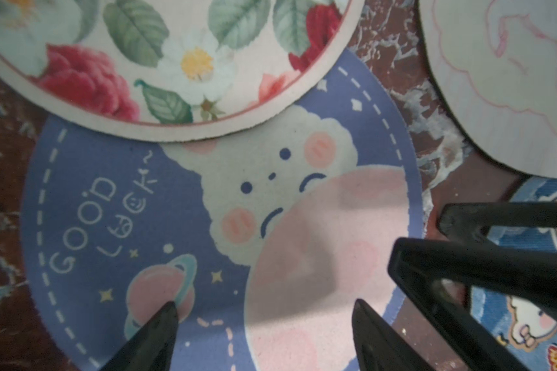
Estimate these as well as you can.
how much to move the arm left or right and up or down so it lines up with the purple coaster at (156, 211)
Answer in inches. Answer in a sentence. Before approaching the purple coaster, the arm must first move 1.8 inches to the left and 1.4 inches up.
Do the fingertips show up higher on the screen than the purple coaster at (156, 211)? No.
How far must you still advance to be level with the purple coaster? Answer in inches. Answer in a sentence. Looking down the gripper's axis, the fingertips are behind the purple coaster by 0.6 inches.
